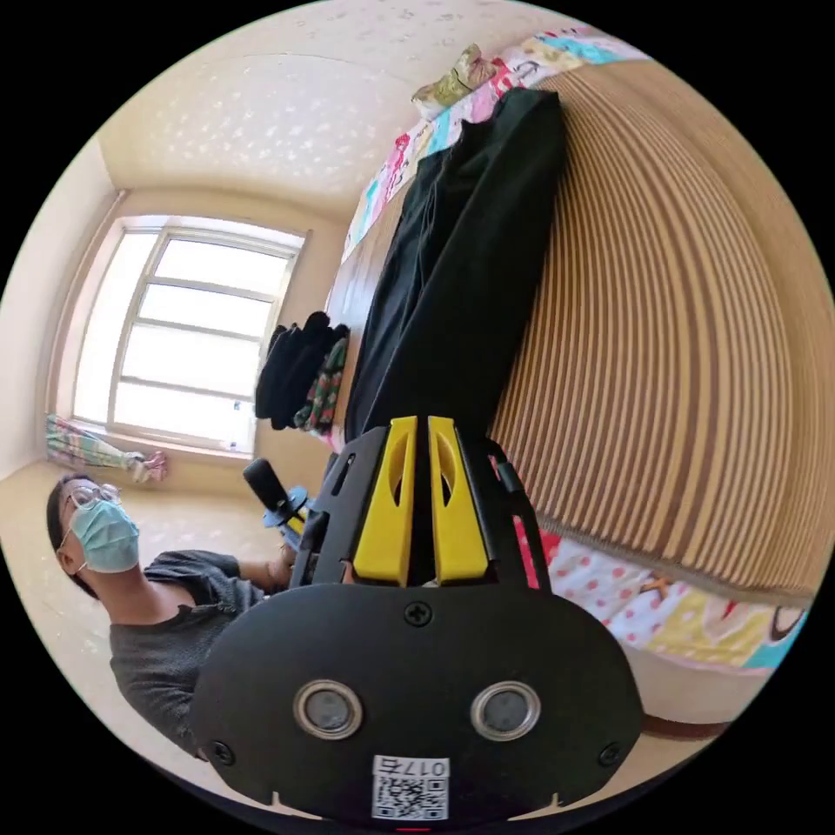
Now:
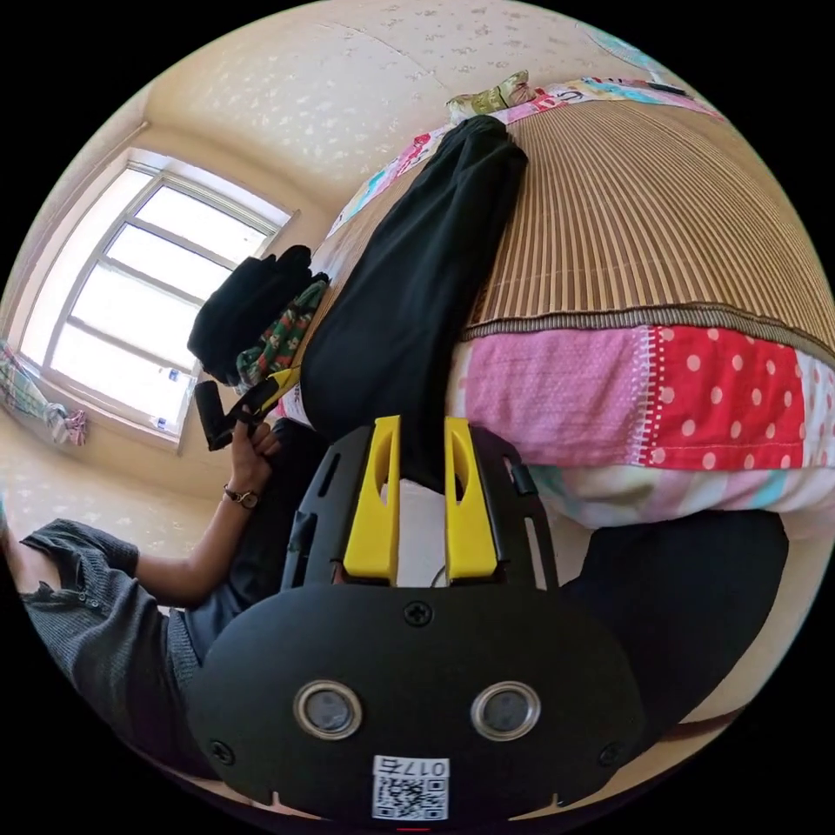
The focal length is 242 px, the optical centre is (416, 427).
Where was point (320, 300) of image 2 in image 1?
[345, 355]
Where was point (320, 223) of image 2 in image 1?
[335, 236]
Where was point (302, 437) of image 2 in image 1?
hidden
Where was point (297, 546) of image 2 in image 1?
on the gripper
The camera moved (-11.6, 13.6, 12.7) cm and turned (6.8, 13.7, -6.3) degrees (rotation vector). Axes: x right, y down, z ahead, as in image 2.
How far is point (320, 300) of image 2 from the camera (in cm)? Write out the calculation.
In image 1: (345, 355)
Lens distortion: too large to triangulate
Estimated depth ≈ 48.9 cm
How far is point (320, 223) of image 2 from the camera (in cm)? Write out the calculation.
In image 1: (335, 236)
Lens distortion: too large to triangulate
Estimated depth ≈ 127.8 cm
